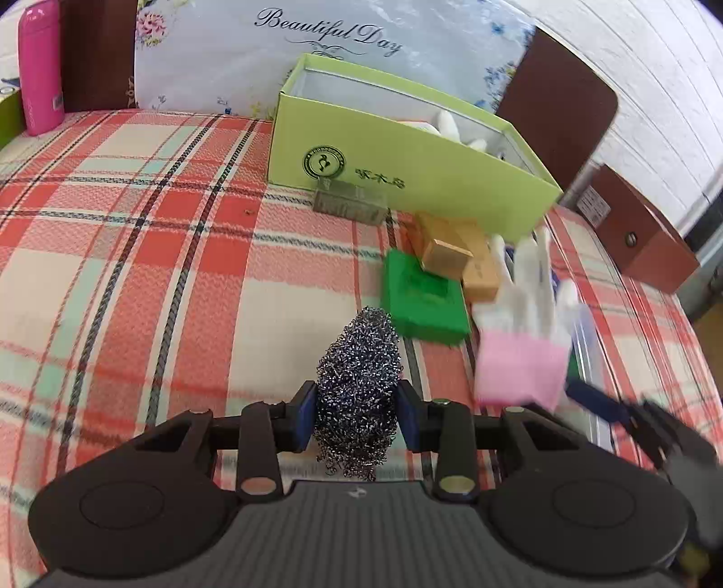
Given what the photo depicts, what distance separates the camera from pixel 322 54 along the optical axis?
31.1 cm

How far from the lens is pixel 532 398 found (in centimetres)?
20.3

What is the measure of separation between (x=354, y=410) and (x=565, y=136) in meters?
0.52

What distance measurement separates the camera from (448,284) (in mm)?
241

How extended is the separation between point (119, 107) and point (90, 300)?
0.34 meters

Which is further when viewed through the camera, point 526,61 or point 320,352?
point 526,61

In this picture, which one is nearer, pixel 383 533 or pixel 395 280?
pixel 383 533

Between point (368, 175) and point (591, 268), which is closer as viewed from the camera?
point (368, 175)

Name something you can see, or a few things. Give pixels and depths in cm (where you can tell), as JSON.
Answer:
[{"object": "small silver-grey carton", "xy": [350, 204], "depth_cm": 26.5}, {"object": "open lime-green cardboard box", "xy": [407, 168], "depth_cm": 26.5}, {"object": "bright pink cylindrical flask", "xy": [39, 68]}]

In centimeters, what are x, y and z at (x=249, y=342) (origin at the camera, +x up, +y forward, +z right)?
(-2.1, 18.9, -6.2)

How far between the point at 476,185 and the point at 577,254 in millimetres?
235

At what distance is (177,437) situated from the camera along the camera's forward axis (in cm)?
8.0

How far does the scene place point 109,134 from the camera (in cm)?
26.4

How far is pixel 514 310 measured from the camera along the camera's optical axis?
0.808ft

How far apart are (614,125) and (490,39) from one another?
0.30 metres

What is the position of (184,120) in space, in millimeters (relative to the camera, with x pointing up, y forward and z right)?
(215, 311, -200)

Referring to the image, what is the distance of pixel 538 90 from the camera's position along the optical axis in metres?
0.34

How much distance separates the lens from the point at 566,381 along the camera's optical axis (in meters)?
0.21
